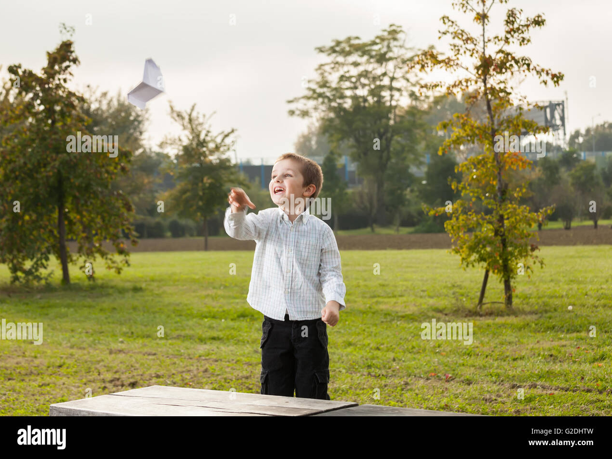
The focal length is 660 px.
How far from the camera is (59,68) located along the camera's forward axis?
14.1m

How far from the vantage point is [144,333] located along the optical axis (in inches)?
360

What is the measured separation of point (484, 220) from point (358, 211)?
1290 inches

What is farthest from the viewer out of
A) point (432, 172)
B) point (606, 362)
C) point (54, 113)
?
point (432, 172)

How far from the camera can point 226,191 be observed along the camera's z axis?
94.5ft

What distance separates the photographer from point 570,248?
19.0 meters

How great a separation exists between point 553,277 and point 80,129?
1031cm

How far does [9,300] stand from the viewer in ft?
41.4

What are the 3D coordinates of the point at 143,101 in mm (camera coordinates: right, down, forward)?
(-789, -622, 3210)

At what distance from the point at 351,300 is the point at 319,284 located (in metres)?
7.95

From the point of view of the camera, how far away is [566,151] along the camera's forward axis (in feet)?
119

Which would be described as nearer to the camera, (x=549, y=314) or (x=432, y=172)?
(x=549, y=314)

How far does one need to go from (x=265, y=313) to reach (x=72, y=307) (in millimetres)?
9158

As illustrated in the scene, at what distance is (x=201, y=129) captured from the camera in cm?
2871

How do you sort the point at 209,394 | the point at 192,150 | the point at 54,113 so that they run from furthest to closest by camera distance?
1. the point at 192,150
2. the point at 54,113
3. the point at 209,394

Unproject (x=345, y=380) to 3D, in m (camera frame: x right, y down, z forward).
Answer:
(0.38, 1.45, 6.40)

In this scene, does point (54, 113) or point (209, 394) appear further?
point (54, 113)

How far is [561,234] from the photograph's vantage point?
25745 millimetres

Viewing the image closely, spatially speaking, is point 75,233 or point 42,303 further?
point 75,233

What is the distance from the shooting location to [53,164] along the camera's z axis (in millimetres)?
13448

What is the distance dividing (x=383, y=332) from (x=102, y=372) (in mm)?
3655

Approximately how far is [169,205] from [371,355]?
22.5 meters

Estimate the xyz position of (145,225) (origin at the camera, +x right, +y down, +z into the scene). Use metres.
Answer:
(-9.78, -0.25, 40.30)
